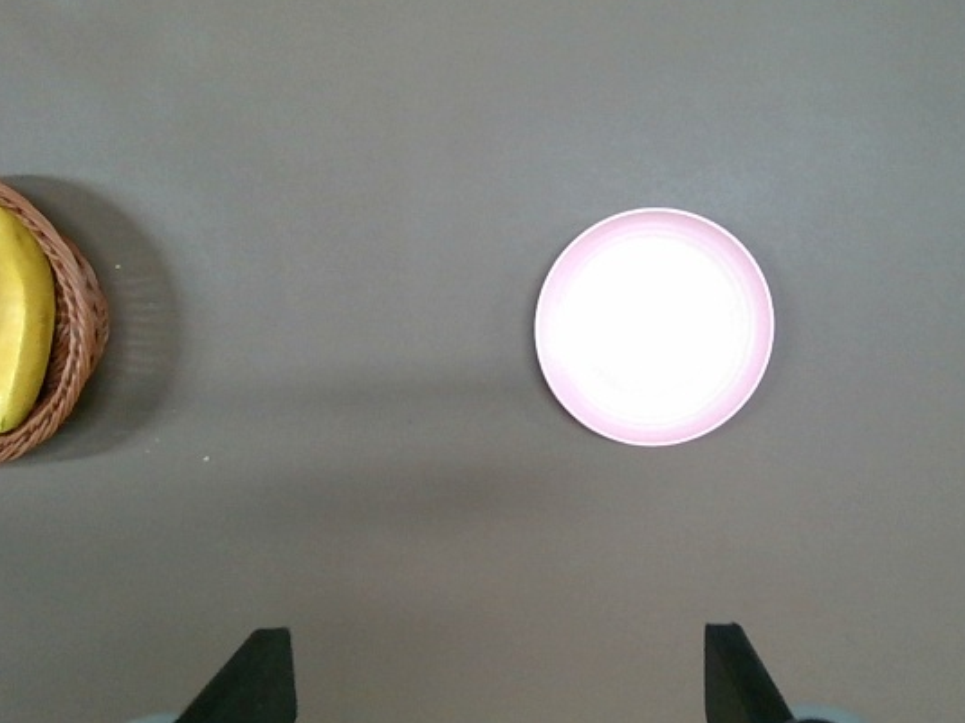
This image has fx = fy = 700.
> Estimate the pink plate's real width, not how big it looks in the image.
19.6 cm.
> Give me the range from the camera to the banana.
55.7 cm.
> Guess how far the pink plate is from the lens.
58.6 cm.
